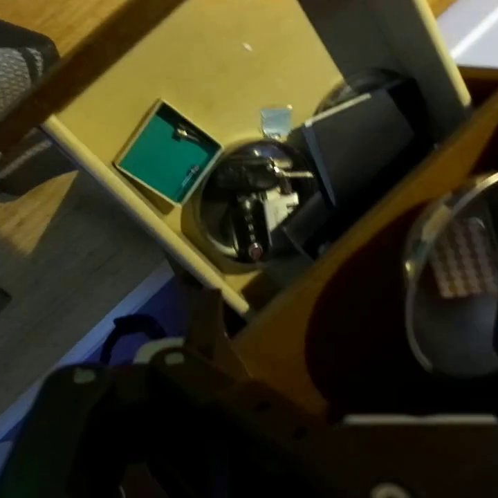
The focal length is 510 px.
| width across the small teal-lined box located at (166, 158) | 7.2 cm. |
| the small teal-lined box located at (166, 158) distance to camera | 45.9 cm. |
